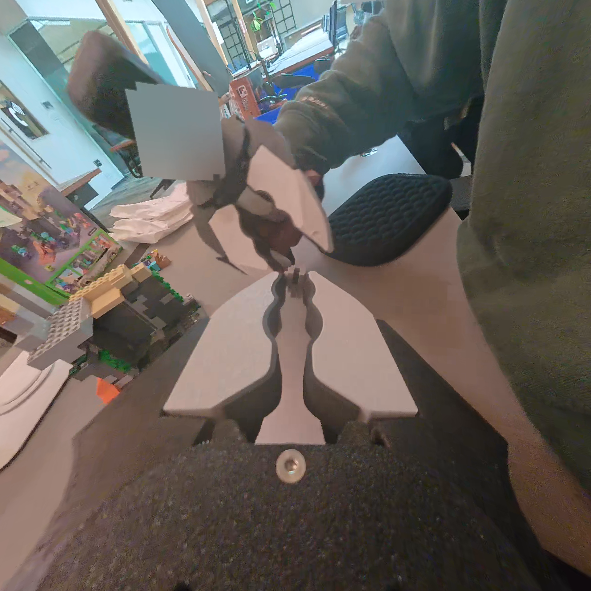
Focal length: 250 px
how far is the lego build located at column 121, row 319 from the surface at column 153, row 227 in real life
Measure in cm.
30.3 centimeters.
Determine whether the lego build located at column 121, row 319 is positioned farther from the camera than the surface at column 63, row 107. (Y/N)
N.
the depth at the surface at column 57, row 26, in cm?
401.4 centimeters.
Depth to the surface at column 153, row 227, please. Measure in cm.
52.8 centimeters.
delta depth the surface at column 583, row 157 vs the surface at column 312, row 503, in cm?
7.7 centimeters.
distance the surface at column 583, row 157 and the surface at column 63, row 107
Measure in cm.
691.0 centimeters.
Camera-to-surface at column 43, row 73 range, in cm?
419.7 centimeters.
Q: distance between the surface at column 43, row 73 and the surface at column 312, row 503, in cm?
706.5 centimeters.
